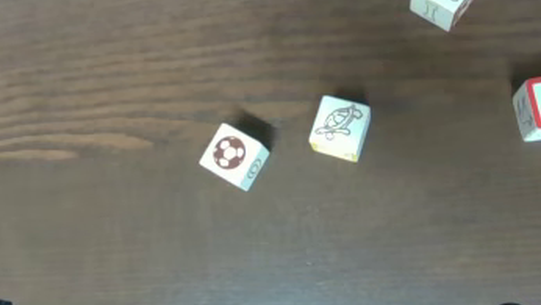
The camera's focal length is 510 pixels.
The distance from the camera to the white block located at column 235, row 157 comes out to 32 centimetres.
Width-wise, the white block located at column 235, row 157 comes in at 4 centimetres.
